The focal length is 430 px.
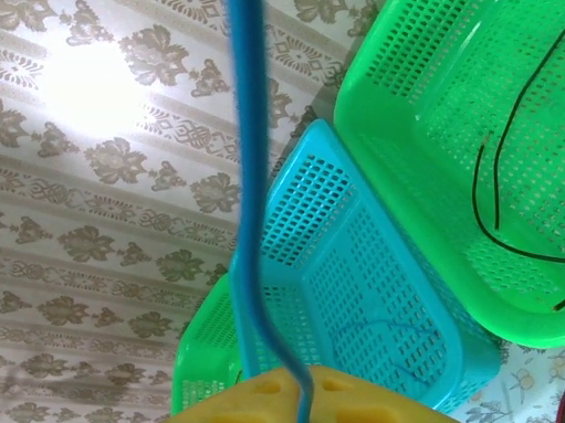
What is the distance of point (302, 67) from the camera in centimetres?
52.0

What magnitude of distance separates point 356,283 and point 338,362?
0.097 meters

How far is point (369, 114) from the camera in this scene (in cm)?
49.2

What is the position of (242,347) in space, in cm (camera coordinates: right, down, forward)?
(-4.7, 16.2, 51.2)

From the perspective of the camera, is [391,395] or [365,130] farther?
[365,130]

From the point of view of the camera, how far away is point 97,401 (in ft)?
2.694

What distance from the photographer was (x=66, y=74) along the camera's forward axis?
18.61 inches

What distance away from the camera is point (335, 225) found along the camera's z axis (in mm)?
585

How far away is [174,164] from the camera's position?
562mm

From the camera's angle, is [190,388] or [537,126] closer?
[537,126]

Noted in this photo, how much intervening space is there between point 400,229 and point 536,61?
208 millimetres

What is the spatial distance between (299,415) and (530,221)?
34.6 centimetres

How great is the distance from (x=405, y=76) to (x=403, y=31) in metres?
0.050

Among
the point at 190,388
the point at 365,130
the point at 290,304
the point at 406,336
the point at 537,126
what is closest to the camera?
the point at 537,126

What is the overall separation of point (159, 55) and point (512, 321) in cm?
42.8

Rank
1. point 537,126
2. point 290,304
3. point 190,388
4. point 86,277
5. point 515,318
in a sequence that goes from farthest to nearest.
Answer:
point 190,388, point 86,277, point 290,304, point 537,126, point 515,318

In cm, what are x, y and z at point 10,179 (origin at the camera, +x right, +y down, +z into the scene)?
(-32.9, -3.9, 52.9)

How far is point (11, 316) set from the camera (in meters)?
0.654

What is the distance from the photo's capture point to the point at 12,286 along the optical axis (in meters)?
0.623

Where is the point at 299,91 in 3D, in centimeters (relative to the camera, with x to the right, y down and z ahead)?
(2.1, -14.8, 53.7)

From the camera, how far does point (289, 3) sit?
1.562 feet

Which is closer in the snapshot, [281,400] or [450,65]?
[281,400]

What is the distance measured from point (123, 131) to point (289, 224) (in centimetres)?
23.7
